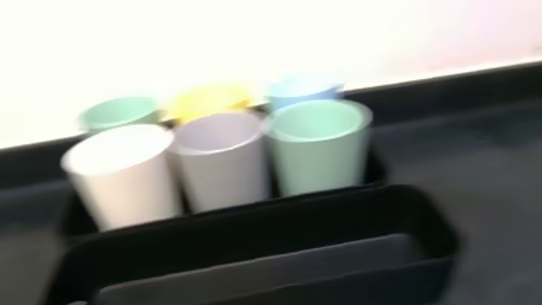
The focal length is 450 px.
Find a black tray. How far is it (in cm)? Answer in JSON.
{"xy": [198, 280], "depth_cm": 34.0}
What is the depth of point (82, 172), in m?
0.323
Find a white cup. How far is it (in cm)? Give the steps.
Location: (112, 194)
Opposite edges: (75, 186), (168, 167)
Apparent size = √((168 − 75)² + (186 − 167)²) = 95 px
Actual size ≈ 6.8 cm
Depth = focal length × actual size ÷ apparent size = 450 × 6.8 ÷ 95 = 32.2 cm
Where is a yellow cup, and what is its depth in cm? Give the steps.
Location: (208, 100)
Opposite edges: (171, 109), (249, 91)
Apparent size = √((249 − 171)² + (109 − 91)²) = 80 px
Actual size ≈ 8.2 cm
Depth = focal length × actual size ÷ apparent size = 450 × 8.2 ÷ 80 = 46.1 cm
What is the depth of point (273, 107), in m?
0.432
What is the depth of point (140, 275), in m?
0.341
